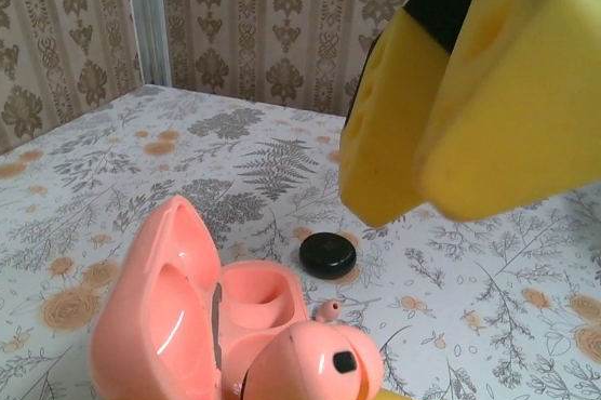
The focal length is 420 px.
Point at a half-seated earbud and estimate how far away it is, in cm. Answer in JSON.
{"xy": [318, 370], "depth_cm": 5.5}
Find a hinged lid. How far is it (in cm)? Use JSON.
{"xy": [155, 372], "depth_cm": 5.1}
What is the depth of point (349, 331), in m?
0.065
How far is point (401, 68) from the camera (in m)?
0.122
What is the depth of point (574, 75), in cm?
5.9
